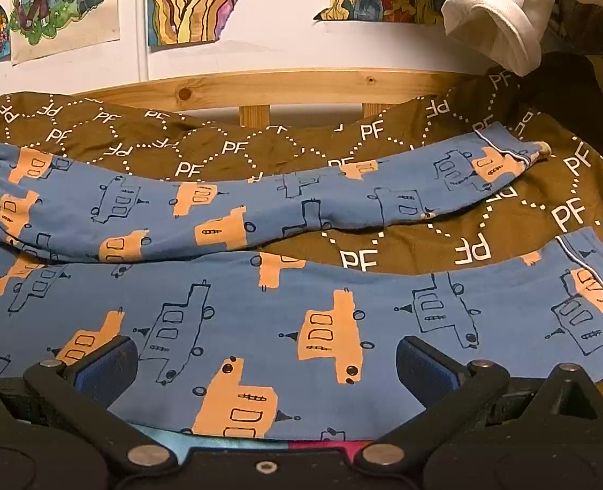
Query: distance camera point (x=525, y=273)
Measure in centimeters. Digits only.
Result: 27.2
Query: distance camera point (x=237, y=226)
Measure in centimeters. Digits only.
Result: 33.0
Query: distance camera point (x=31, y=259)
Measure in centimeters. Digits only.
Result: 32.7
Query: distance camera point (x=445, y=133)
Measure in centimeters. Digits only.
Result: 48.1
Query: distance camera point (x=214, y=313)
Measure in centimeters. Digits only.
Result: 28.1
Query: distance camera point (x=172, y=181)
Measure in centimeters. Digits only.
Result: 48.5
Query: How far does the camera sit from point (x=181, y=328)? Measure in centimeters. Digits only.
Result: 27.1
Query: Using depth, how far is point (x=525, y=273) from point (x=172, y=181)? Measure in centimeters. Digits only.
Result: 41.0
